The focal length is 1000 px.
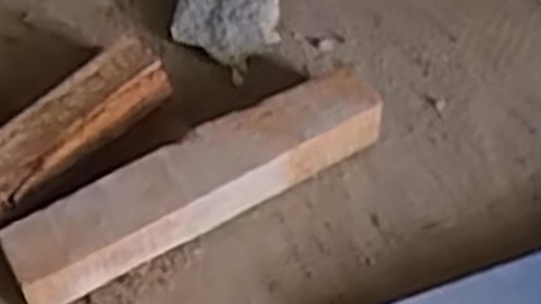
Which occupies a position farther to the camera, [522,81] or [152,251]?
[522,81]

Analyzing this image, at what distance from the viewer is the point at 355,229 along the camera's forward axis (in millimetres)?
628

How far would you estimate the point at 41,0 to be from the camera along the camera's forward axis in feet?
2.363

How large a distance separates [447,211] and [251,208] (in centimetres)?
12.2

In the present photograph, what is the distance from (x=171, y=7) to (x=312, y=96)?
5.66 inches

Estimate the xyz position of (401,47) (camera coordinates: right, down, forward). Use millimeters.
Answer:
(91, -73, 699)

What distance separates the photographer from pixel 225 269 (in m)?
0.614

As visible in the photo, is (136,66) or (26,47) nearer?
(136,66)

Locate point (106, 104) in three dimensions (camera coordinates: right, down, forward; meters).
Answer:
(-0.103, -0.030, 0.622)

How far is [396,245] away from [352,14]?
0.595ft

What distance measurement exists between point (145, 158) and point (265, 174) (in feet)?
0.238

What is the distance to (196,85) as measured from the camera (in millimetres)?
682

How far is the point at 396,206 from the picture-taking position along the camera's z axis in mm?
636

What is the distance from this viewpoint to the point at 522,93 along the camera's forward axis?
68.0 cm

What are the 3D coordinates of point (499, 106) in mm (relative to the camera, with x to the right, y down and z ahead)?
(151, -31, 674)

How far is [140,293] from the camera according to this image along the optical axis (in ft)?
1.988

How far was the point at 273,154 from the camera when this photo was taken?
1.964 feet

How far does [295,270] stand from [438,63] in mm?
183

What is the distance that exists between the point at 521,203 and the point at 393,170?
8.1cm

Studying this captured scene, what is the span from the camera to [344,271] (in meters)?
0.614
